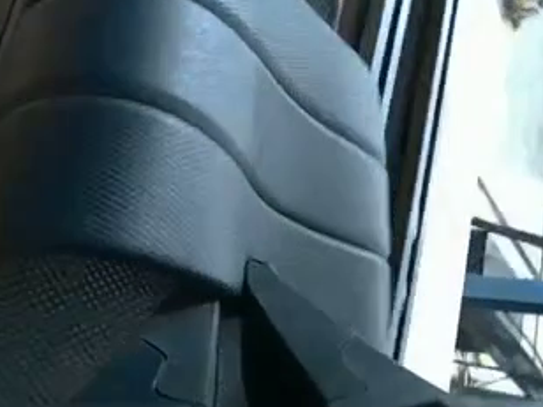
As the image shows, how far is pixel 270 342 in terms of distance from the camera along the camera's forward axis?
0.256 feet

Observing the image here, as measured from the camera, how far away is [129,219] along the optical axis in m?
0.085

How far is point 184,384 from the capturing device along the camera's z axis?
62mm

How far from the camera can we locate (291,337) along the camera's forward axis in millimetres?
76

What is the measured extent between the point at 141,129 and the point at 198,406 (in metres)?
0.049

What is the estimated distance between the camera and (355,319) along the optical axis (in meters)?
0.137

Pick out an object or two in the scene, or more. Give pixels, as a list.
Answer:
- black metal frame rail (406, 138)

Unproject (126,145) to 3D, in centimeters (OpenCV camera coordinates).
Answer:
(-2.3, -0.9, 9.0)

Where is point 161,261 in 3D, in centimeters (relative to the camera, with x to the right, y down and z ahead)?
(-1.7, 0.9, 8.6)

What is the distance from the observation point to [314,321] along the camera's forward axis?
82 mm

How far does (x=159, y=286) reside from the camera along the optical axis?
8.7cm

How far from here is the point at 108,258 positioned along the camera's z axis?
0.271 ft
